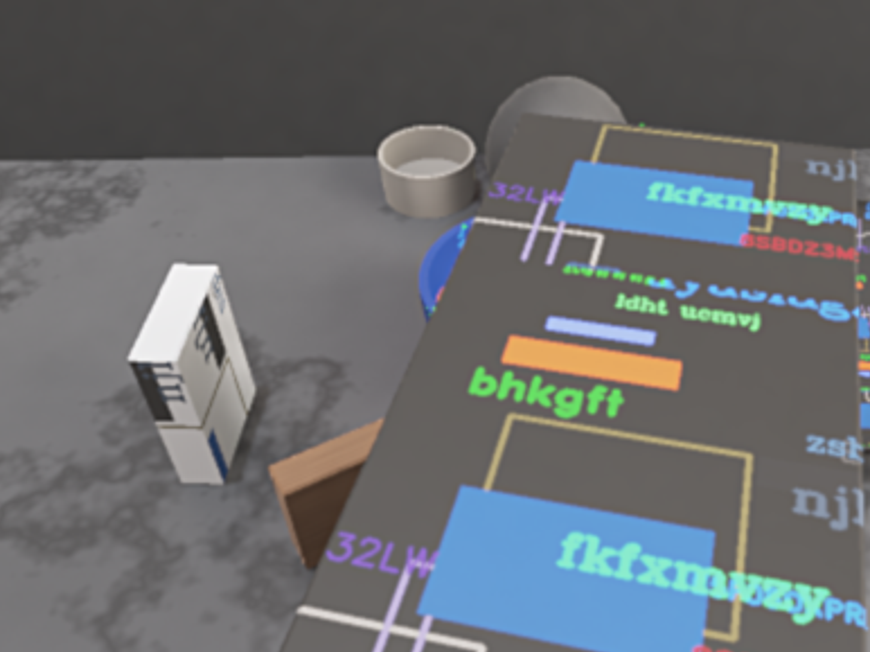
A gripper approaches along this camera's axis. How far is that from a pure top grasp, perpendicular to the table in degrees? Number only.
48
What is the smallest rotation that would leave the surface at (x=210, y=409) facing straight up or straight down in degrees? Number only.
90
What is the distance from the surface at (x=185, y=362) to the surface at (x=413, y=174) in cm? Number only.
20.0
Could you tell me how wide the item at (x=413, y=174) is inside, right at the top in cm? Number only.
4.3
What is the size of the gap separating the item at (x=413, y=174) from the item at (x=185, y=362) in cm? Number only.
12.7
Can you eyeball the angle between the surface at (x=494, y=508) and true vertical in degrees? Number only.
90
